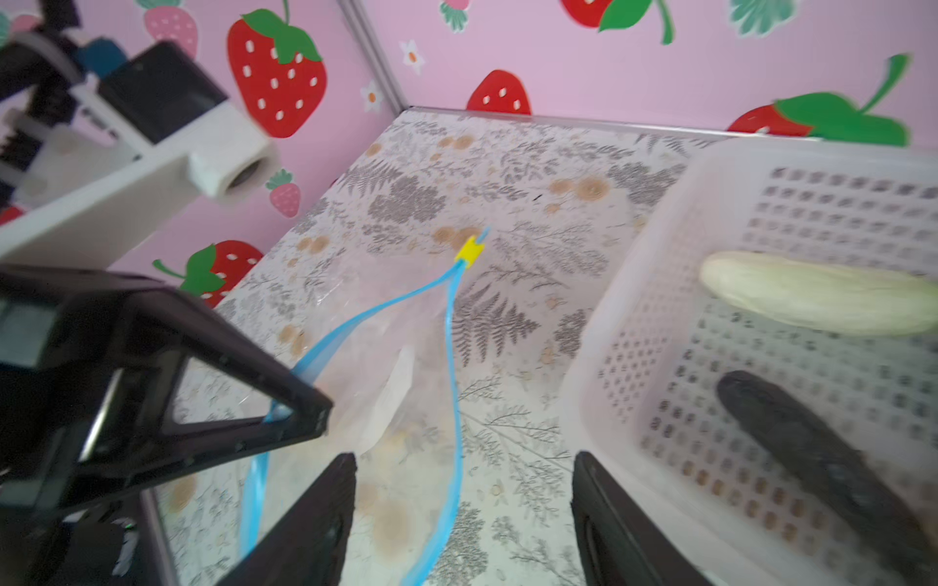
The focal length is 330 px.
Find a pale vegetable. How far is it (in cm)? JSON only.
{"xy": [832, 298], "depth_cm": 22.8}
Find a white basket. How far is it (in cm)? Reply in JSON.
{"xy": [828, 202], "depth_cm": 23.6}
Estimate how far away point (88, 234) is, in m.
0.109
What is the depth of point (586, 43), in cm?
44.9
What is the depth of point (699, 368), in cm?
27.6
